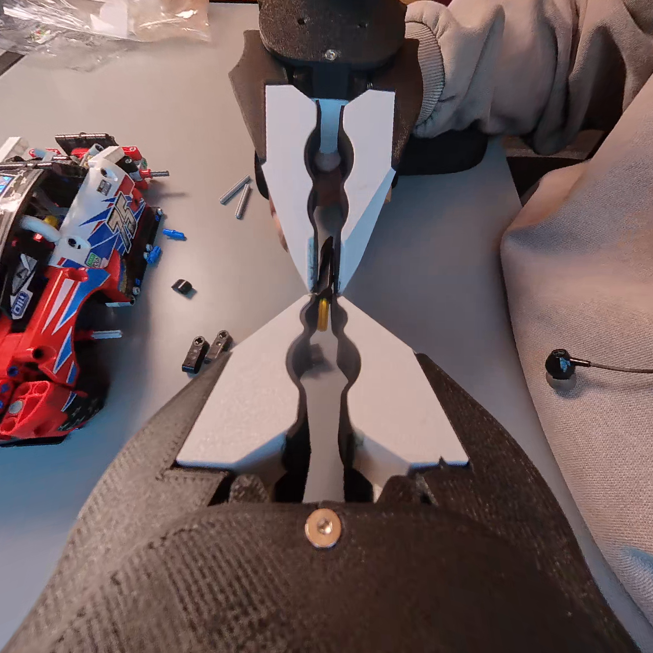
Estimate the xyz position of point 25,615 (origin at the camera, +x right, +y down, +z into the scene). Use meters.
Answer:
(-0.132, 0.127, 0.131)

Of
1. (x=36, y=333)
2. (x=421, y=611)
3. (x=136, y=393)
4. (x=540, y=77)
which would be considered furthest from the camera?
(x=540, y=77)

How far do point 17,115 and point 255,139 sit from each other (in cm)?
37.5

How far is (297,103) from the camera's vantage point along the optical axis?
0.143m

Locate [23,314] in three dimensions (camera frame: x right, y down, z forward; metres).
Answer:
(-0.154, -0.006, 0.150)

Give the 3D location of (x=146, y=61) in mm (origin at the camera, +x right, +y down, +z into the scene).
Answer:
(-229, -339, 378)

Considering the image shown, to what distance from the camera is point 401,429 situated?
0.235ft

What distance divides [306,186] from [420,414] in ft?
0.371

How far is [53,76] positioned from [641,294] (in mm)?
600

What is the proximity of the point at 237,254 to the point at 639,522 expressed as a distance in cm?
26.1

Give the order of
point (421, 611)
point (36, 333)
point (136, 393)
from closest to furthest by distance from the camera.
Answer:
point (421, 611), point (36, 333), point (136, 393)

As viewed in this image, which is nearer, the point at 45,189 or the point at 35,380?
the point at 35,380

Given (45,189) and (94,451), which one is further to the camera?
(45,189)

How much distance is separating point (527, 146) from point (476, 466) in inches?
14.60

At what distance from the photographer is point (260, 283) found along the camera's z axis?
217 mm

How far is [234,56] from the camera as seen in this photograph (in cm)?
38.4

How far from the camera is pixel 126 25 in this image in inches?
15.06

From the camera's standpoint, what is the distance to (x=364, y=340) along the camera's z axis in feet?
0.333

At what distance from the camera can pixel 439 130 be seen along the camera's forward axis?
262mm

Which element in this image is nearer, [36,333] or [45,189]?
[36,333]

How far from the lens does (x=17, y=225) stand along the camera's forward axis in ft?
0.497

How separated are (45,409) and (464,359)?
0.226 m

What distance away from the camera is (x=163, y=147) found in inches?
11.55
